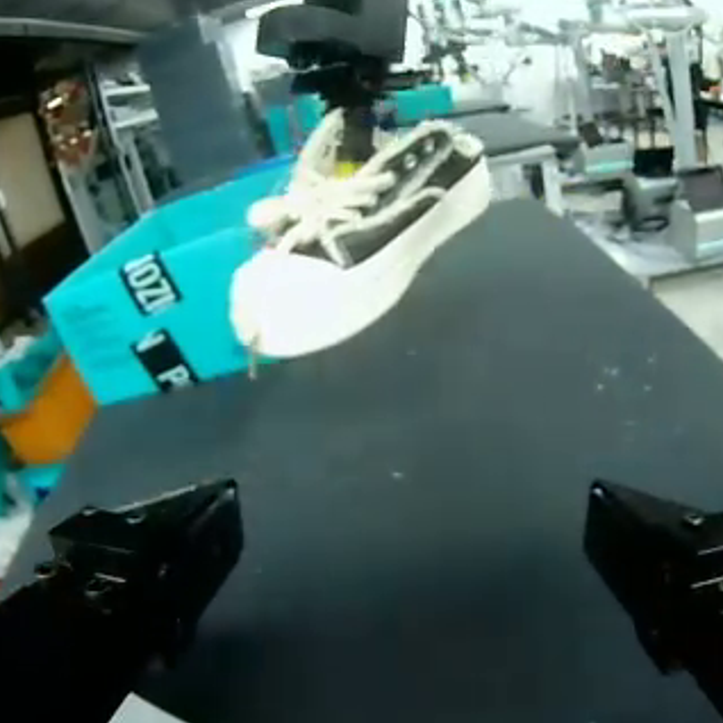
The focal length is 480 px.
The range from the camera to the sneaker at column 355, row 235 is 28.4 centimetres.
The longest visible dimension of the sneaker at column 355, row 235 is 19.2 centimetres.
